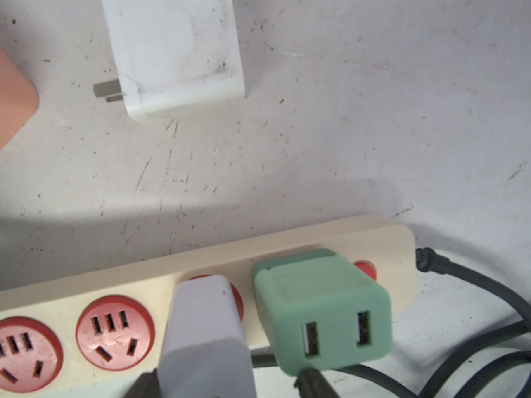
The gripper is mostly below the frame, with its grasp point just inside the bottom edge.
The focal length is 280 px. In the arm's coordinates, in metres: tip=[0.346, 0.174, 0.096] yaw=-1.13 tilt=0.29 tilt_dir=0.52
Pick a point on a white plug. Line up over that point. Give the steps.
White plug: pixel (211, 329)
Spot straight below the gripper: (227, 386)
Error right in the picture: about -0.005 m
Error up in the picture: about 0.021 m
Picture right, in the arm's axes = (cos(yaw), sin(yaw)) = (cos(-1.13), sin(-1.13)) = (0.427, -0.904)
Picture up, in the arm's axes = (-sin(yaw), cos(yaw)) = (0.904, 0.427)
Move = error right * picture right + error up * picture up = -0.005 * (0.427, -0.904) + 0.021 * (0.904, 0.427) = (0.017, 0.013) m
New position = tip + move = (0.346, 0.174) + (0.017, 0.013) = (0.363, 0.187) m
Length of the move = sqrt(0.017^2 + 0.013^2) = 0.021 m
Lined up before the move (within 0.02 m)? 0.021 >= 0.02, so no
